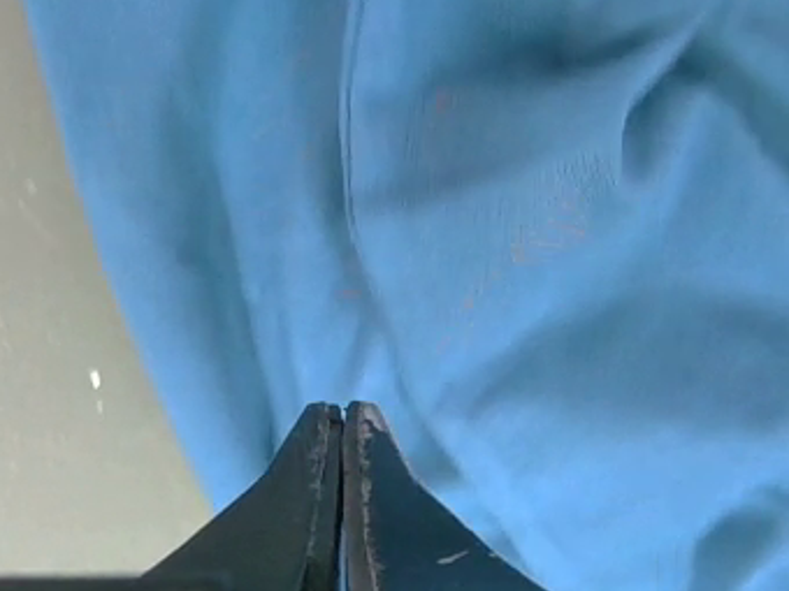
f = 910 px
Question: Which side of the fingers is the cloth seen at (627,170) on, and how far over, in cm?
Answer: right 5.9 cm

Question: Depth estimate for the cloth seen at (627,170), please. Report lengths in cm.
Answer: 18.8 cm

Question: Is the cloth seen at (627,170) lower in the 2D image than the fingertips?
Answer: no

